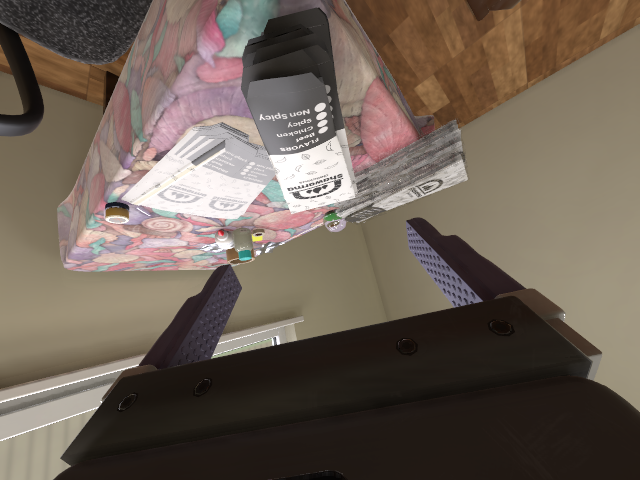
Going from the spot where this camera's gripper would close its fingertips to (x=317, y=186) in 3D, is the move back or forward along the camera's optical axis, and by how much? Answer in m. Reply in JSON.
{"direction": "forward", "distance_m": 0.179}

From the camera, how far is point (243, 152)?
0.38 m

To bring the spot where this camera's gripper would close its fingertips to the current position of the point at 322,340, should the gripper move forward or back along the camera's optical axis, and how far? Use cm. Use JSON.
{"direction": "back", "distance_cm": 9.0}

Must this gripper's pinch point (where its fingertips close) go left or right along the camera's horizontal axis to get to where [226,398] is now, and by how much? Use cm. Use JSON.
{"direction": "left", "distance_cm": 2.1}

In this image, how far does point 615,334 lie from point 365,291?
4.388 feet

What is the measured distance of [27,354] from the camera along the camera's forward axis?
671 mm

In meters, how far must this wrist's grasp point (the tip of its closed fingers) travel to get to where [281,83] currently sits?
0.12

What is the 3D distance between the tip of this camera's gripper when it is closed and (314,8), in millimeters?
205

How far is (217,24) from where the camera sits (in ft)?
0.70

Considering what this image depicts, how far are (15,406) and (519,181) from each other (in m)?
2.39

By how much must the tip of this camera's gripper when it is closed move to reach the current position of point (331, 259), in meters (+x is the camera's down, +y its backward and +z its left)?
(0.133, -1.622, -0.085)

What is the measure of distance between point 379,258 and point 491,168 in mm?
1023

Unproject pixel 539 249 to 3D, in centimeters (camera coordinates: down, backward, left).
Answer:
(5.6, -141.3, -128.7)

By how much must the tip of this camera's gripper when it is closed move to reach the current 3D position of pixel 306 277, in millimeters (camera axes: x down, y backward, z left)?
(228, -1380, 85)

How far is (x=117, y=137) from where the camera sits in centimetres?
39.6

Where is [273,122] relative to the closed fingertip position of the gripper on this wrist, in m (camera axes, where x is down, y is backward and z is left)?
(-0.107, -0.046, 0.038)

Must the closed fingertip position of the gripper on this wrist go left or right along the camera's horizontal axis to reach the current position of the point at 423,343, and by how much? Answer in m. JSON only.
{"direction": "right", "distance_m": 0.024}

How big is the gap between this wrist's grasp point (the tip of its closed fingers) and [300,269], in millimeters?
1383

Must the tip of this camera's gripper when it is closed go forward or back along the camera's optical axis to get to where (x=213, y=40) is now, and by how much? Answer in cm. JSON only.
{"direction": "forward", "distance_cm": 7.2}

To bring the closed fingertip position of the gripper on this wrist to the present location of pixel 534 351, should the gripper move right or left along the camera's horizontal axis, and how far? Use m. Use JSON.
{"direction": "right", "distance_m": 0.042}
